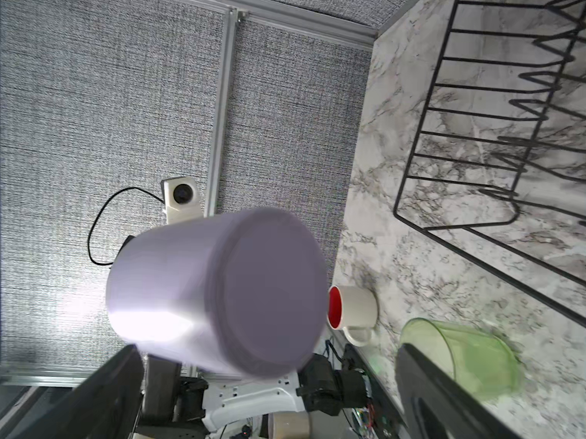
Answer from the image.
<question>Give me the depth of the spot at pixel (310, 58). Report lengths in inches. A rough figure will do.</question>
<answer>29 in</answer>
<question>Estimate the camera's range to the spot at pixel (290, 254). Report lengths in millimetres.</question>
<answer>106 mm</answer>
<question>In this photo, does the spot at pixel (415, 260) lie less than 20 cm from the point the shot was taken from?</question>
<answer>no</answer>
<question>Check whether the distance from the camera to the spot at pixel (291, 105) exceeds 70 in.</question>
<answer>no</answer>
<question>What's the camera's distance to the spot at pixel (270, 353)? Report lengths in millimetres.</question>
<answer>91 mm</answer>
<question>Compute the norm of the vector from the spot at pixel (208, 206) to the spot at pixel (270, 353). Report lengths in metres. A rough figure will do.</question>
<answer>0.69 m</answer>
